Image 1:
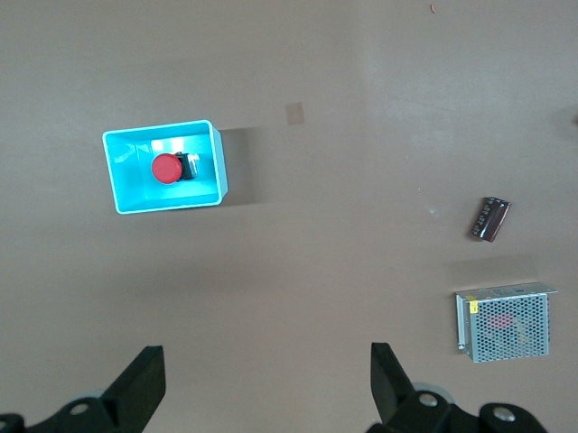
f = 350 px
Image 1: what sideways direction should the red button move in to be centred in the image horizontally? right
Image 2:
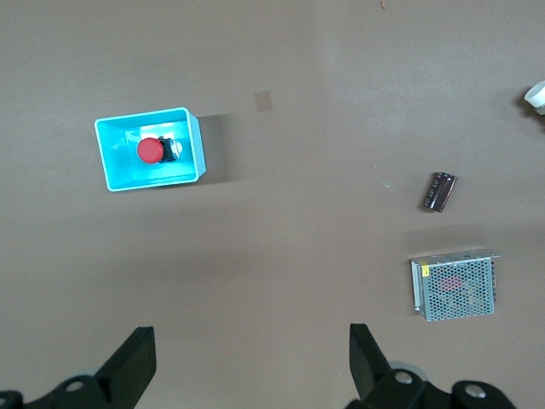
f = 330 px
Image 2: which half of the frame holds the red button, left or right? left
